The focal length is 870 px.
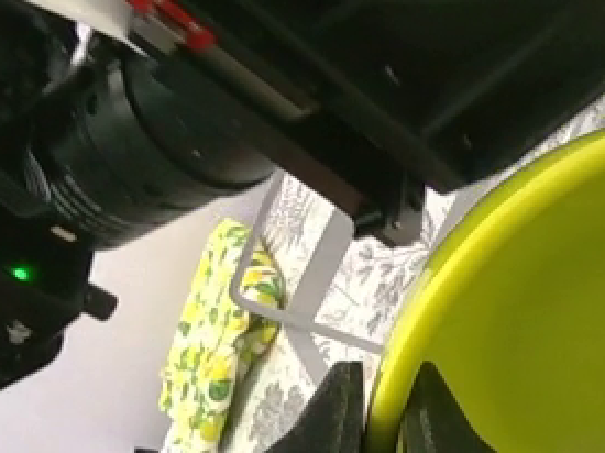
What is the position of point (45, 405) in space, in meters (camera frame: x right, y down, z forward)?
(-0.266, 0.188, 0.924)

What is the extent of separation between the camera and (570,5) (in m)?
0.192

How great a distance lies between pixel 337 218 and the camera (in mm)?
390

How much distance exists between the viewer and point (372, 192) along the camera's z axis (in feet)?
0.728

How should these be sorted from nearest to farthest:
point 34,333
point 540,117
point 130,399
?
point 540,117 → point 34,333 → point 130,399

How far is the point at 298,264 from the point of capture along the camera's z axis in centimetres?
72.7

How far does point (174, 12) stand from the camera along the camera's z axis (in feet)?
0.600

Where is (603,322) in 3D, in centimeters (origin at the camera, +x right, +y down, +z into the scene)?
(6.0, 1.9, 16.7)

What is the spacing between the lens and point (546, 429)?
0.171m

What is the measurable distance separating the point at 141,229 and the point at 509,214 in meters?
0.177

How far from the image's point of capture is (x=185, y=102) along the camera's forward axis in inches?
8.78

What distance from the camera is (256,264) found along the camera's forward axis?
29.68 inches

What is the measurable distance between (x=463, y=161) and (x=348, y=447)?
0.133 metres

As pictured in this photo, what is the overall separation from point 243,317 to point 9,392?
13.46 inches

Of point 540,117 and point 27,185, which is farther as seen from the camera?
point 27,185

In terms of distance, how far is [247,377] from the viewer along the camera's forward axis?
73.9 centimetres

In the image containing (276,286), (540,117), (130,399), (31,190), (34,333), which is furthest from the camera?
(130,399)

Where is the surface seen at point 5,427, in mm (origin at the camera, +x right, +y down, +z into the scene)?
(-307, 210, 923)

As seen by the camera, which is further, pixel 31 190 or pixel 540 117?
pixel 31 190

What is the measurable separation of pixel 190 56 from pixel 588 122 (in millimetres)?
288

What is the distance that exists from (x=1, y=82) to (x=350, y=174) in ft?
0.329

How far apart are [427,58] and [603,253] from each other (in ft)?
0.236

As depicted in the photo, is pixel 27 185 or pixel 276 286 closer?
pixel 27 185
